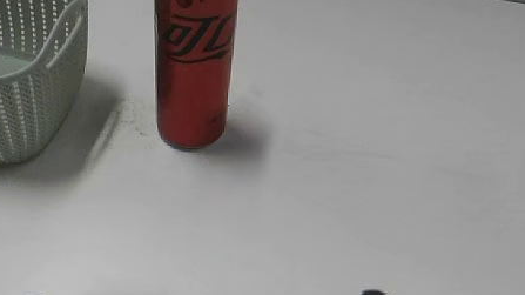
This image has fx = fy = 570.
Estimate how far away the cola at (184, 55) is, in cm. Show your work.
Actual size ≈ 5.2 cm
Edge pixels: (155, 55), (231, 55)
Apparent size = 231 - 155 = 76 px
Depth = focal length × actual size / apparent size = 570 × 5.2 / 76 = 39.0 cm
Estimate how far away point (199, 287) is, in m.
0.367
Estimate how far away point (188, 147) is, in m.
0.442
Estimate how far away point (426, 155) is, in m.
0.454
